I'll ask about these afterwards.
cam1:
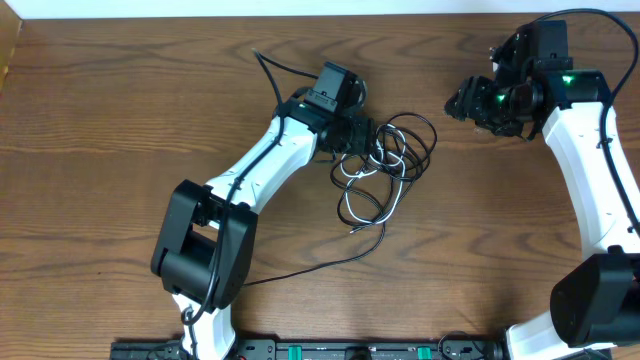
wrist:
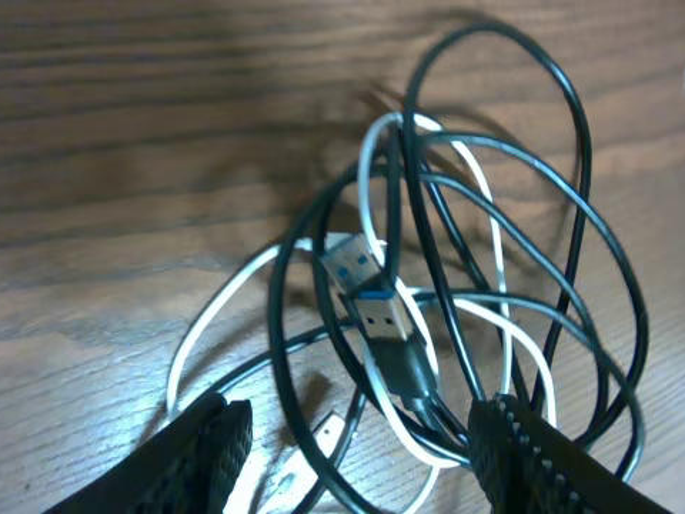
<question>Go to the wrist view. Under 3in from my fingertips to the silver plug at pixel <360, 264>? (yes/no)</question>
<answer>Yes</answer>
